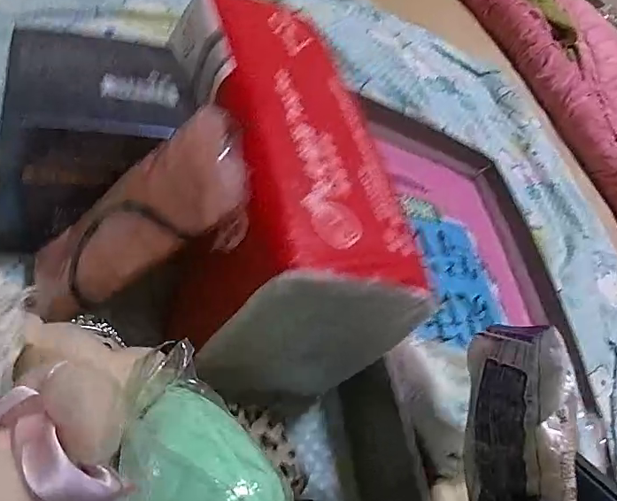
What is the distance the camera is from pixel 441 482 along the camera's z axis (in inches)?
8.23

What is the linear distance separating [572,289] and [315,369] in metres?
0.39

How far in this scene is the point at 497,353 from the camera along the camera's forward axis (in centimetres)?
15.9

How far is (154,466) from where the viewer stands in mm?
102

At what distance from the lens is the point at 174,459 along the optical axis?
10.4 centimetres

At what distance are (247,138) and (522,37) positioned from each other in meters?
0.90

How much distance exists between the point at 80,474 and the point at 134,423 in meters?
0.02

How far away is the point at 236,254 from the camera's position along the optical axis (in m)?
0.17

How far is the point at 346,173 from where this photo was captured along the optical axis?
0.20 m

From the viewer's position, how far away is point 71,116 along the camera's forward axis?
0.572 ft

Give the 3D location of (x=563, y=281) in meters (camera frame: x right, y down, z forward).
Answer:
(0.255, 0.018, 0.502)

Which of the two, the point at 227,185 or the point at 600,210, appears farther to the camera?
the point at 600,210

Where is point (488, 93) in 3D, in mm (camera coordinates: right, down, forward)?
(246, -220, 693)

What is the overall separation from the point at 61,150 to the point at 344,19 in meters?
0.44

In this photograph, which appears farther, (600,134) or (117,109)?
(600,134)

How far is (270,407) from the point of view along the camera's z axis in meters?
0.23

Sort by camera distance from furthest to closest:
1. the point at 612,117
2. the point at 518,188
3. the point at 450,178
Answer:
the point at 612,117, the point at 518,188, the point at 450,178

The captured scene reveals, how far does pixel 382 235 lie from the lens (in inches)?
7.43

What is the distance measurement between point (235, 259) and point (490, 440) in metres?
0.10

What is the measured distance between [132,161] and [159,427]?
114mm

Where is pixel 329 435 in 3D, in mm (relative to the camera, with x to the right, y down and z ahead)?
(11, 84, 240)

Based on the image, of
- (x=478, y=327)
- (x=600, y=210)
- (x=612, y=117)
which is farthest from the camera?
(x=612, y=117)

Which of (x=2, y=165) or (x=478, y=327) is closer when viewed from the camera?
(x=2, y=165)
